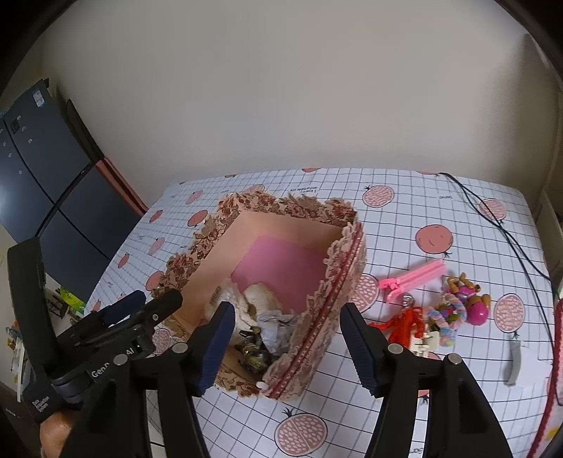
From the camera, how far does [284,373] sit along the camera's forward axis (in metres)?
0.18

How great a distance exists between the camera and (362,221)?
1.220ft

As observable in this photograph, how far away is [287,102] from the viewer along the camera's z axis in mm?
437

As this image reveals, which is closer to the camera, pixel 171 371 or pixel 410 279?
pixel 171 371

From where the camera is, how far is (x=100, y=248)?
1155 millimetres

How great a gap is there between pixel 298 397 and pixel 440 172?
0.53 meters

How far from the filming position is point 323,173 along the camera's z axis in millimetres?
502

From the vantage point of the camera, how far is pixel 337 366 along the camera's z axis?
24.3 cm

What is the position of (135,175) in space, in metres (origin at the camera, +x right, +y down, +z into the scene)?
(-1.013, -0.492, 1.150)

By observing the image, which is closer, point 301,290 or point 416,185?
point 301,290

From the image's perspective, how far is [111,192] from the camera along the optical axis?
1192mm

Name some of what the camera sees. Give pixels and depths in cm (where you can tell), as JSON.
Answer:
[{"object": "pastel fuzzy ring", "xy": [447, 313]}, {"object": "worktop", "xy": [404, 225], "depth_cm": 33.4}, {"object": "black cable", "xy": [493, 218]}, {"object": "pink ball", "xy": [477, 314]}, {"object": "pink clip", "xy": [415, 278], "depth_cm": 25.3}]

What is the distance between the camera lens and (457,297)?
0.687 feet

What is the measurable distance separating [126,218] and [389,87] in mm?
1798

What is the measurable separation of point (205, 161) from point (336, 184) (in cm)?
53.7

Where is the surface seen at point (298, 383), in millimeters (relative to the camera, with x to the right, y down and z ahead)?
(15, 147, 205)

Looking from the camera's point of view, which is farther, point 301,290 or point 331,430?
point 301,290

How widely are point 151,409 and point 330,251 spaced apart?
42.1 cm
